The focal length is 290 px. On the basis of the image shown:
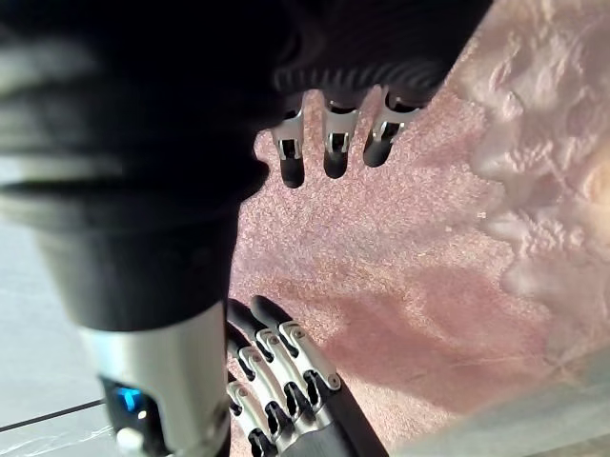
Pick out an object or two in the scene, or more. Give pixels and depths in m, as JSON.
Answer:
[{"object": "towel", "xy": [401, 257], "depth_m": 0.246}]

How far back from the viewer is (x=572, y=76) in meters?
0.19

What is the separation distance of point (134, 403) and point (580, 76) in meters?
0.31

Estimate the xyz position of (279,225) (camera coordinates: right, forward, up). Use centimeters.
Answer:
(-1.5, 24.1, 1.3)

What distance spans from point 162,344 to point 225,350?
23 mm

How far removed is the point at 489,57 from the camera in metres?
0.19

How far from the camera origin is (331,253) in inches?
9.73

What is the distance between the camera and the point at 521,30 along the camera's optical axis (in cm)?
18.8

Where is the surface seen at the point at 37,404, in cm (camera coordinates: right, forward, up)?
(-29.4, 31.9, -18.6)

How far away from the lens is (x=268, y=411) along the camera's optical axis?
17.8cm

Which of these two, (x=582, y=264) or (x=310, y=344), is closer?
(x=310, y=344)

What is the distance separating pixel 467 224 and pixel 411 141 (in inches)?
3.28

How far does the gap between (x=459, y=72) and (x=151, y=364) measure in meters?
0.24

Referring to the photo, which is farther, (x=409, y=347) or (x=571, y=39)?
(x=409, y=347)

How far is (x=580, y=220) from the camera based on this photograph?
228 millimetres

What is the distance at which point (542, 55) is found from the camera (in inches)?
7.54

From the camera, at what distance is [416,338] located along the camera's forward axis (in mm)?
268
